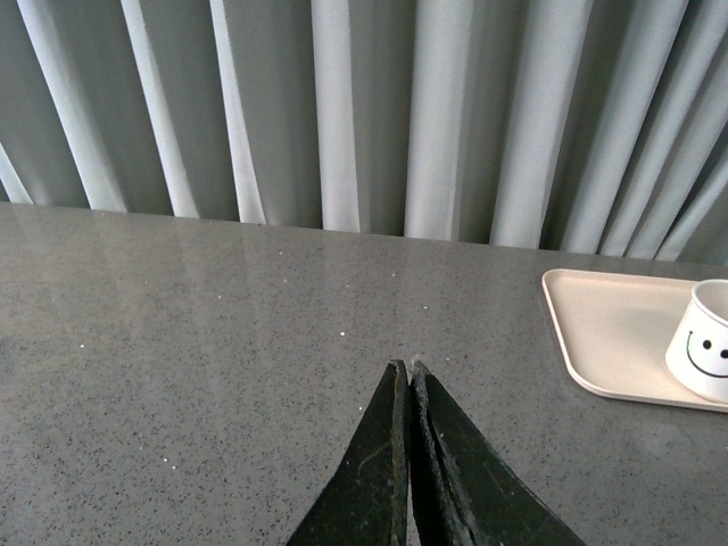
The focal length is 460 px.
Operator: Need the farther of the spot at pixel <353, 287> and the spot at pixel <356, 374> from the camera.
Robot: the spot at pixel <353, 287>
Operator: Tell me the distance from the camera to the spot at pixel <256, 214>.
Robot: 72.6 centimeters
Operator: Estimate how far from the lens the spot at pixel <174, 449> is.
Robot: 36.7 centimeters
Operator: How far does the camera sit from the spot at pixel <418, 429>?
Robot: 8.2 centimeters
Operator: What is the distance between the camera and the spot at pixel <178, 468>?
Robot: 35.3 centimeters
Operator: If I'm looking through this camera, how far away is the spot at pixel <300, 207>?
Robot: 73.7 centimeters
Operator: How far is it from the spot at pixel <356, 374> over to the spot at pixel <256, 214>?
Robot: 38.1 centimeters
